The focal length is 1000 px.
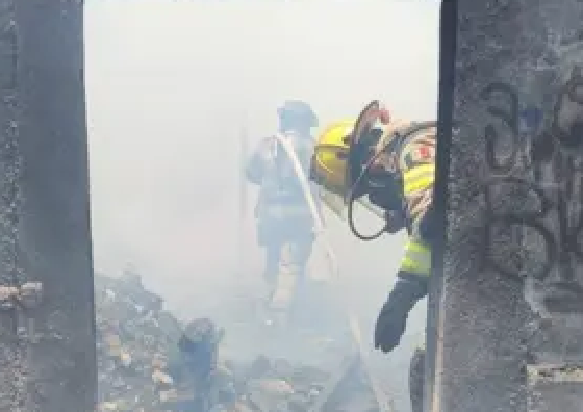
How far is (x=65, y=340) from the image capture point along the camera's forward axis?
441 centimetres

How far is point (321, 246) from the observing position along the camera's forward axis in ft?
52.4

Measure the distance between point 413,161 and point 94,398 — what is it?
7.31 feet

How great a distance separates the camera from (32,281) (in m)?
4.35

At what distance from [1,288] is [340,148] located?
2458 millimetres

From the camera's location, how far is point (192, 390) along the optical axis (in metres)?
8.97

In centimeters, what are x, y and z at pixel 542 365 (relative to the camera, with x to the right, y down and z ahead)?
(115, 73, 460)

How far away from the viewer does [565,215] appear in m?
4.50

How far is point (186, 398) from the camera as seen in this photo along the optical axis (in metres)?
8.85

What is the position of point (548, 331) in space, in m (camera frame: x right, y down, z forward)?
(1.17, 0.57, 4.57)

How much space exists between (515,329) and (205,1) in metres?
24.4

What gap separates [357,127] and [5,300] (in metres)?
2.45

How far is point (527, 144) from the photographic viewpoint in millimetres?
4449

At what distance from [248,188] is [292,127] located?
304 inches

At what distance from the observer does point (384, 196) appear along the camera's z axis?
19.2 ft

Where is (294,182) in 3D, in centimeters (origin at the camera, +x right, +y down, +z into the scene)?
(4, -31, 1330)

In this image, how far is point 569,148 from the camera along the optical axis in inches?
176

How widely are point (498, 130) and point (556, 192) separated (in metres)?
0.39
